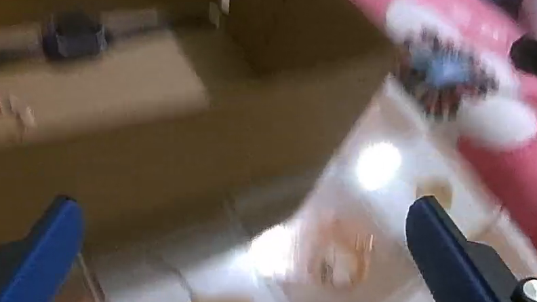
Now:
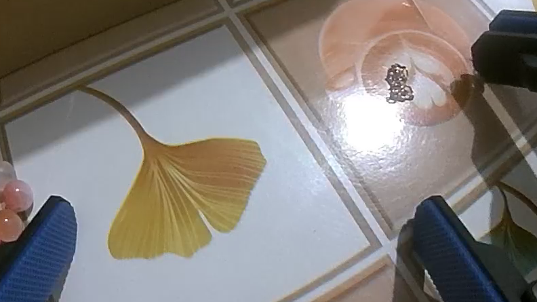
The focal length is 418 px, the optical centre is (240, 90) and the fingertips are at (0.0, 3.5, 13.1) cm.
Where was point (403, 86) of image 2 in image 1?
[328, 269]
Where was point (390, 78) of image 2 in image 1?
[321, 264]
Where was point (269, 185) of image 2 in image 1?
out of view
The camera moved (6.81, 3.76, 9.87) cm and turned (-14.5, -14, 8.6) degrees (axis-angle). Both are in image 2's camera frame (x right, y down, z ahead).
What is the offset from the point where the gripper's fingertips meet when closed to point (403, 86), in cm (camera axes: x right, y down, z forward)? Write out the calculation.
Match in image 1: (328, 269)
Lens distortion: too large to triangulate
Depth by eye ~ 13.6 cm
Right of the camera ~ 5.6 cm
Down from the camera ~ -0.1 cm
Offset = (right, down, depth) - fingertips = (5.6, -0.1, 13.6) - (0.0, 3.5, 13.1) = (5.6, -3.6, 0.5) cm
Between the fingers? no
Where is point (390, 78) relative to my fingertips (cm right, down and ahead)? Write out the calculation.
Match in image 1: (321, 264)
Lens distortion: too large to triangulate
Depth by eye ~ 13.7 cm
Right of the camera ~ 5.1 cm
Down from the camera ~ -0.4 cm
Offset = (right, down, depth) - fingertips = (5.1, -0.4, 13.7) - (0.0, 3.5, 13.1) = (5.1, -3.9, 0.6) cm
Between the fingers? no
